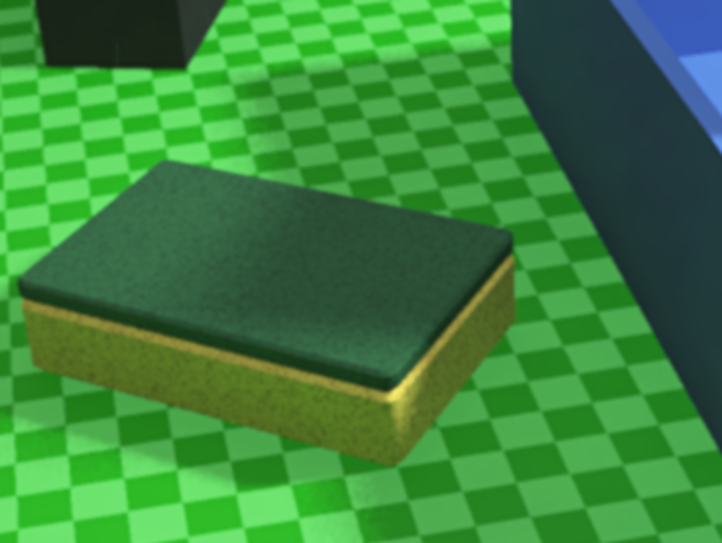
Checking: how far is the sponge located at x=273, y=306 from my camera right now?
Somewhere near 44.4 centimeters.
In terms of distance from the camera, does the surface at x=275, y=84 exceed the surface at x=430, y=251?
Yep.
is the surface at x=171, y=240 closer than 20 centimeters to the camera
Nope.
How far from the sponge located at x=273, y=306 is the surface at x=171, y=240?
roughly 4.3 centimeters
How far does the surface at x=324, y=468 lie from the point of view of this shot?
The camera is 43.5 centimeters from the surface at x=324, y=468.
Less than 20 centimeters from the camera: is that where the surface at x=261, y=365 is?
Nope.
